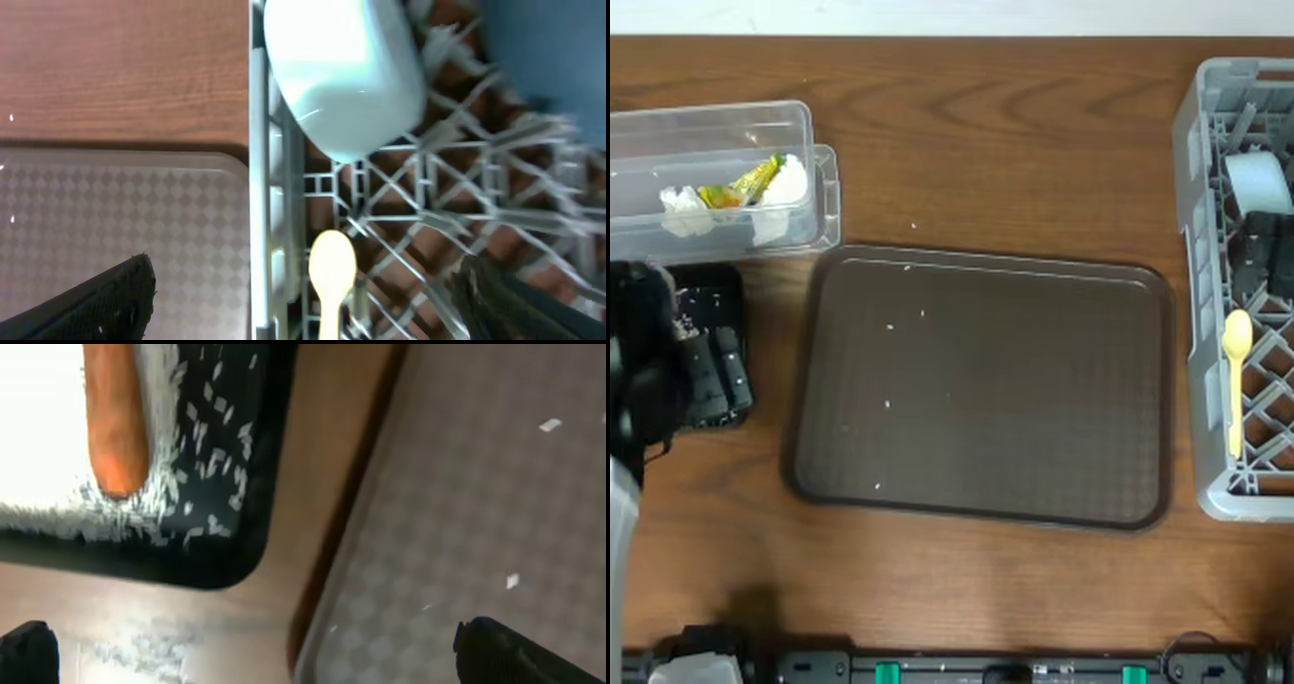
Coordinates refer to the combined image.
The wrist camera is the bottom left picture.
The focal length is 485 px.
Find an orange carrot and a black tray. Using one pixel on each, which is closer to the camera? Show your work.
Orange carrot: at (110, 362), depth ≈ 21.7 cm
Black tray: at (275, 429), depth ≈ 24.0 cm
Comparison: 21.7 < 24.0
Answer: orange carrot
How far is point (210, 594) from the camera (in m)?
0.249
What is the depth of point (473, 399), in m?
0.260
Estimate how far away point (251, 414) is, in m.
0.246
